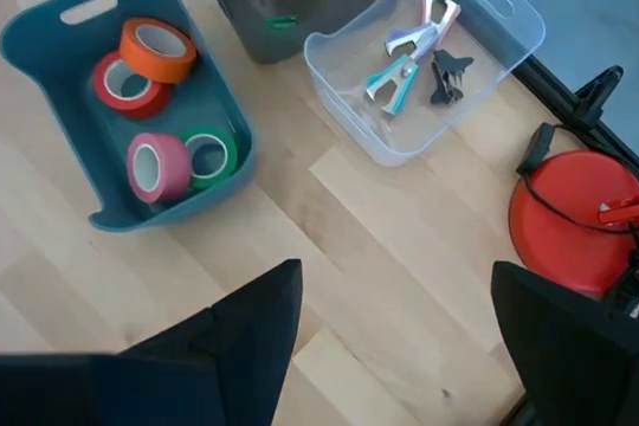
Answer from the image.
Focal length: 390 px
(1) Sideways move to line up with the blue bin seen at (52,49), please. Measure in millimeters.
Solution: Roughly 286 mm to the left for the blue bin seen at (52,49).
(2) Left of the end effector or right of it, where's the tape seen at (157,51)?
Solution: That's left.
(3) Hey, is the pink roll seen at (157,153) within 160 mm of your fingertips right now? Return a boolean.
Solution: false
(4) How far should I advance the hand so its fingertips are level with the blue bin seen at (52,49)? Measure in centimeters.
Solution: Roughly 26.7 cm.
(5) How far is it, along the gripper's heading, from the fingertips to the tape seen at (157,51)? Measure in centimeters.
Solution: About 29.5 cm.
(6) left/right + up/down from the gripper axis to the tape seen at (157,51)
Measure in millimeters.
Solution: The in-plane displacement from the gripper axis to the tape seen at (157,51) amounts to 207 mm to the left and 71 mm up.
